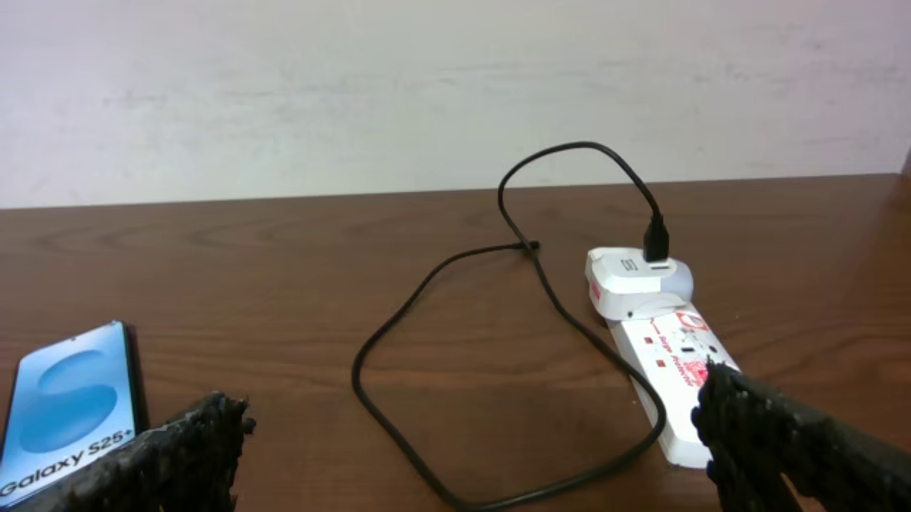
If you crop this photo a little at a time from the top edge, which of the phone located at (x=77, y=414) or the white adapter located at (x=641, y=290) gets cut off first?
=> the white adapter
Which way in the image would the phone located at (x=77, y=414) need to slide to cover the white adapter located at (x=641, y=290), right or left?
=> right
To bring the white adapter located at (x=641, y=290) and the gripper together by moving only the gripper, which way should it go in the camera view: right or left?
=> right
